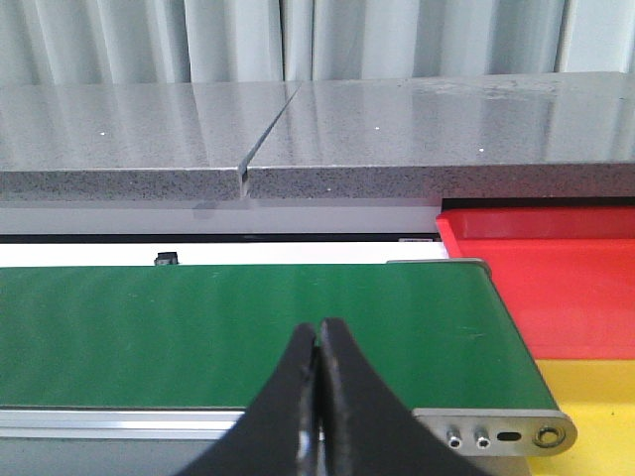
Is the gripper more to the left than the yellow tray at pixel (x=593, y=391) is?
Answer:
yes
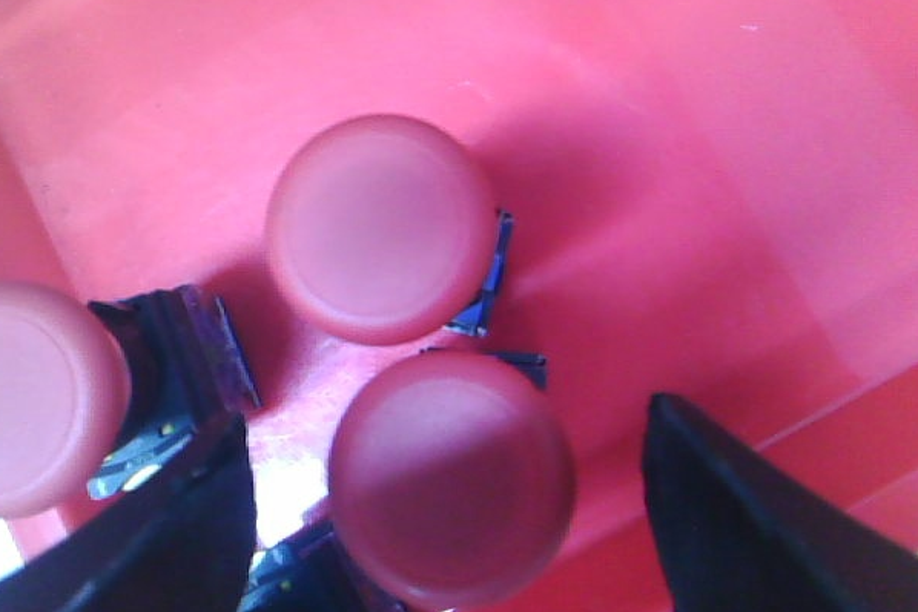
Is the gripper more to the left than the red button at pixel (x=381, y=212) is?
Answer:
no
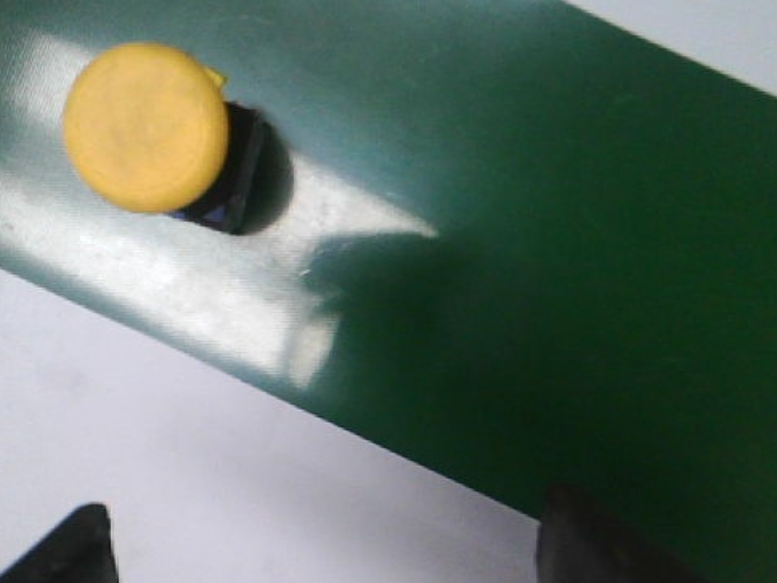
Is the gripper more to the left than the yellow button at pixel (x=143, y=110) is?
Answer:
no
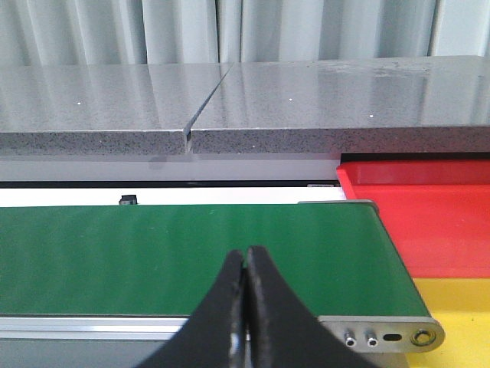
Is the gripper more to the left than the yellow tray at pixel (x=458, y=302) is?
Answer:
yes
